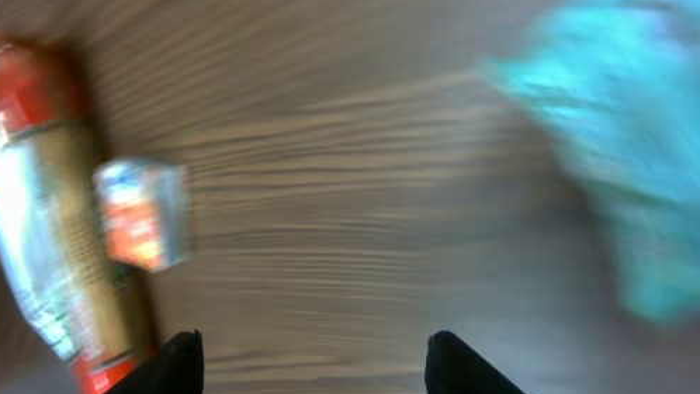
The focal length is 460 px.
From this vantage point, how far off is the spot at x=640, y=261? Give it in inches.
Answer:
Its depth is about 7.9 inches.
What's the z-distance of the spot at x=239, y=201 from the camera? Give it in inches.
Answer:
About 11.9 inches from the camera.
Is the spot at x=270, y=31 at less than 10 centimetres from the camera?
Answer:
No.
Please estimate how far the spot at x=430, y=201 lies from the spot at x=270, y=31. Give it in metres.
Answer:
Estimated: 0.134 metres.
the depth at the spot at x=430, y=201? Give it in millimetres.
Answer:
Roughly 249 millimetres.
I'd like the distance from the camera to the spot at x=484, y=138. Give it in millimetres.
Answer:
Looks like 230 millimetres.
